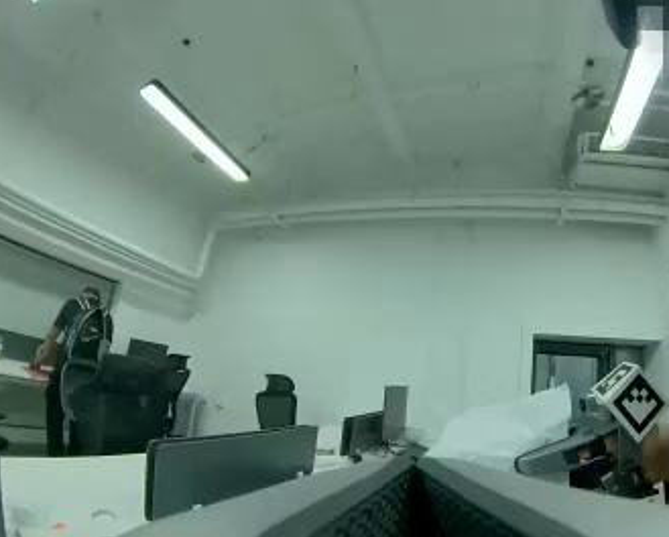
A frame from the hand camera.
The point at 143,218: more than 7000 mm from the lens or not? nope
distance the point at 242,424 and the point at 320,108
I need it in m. Approximately 3.298 m.
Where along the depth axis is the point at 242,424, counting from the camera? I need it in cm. Close to 322.0 cm.
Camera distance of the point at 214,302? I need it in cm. Roughly 404.3 cm from the viewpoint.
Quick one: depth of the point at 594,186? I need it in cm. Depth: 212.6 cm.
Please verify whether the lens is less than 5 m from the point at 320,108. yep
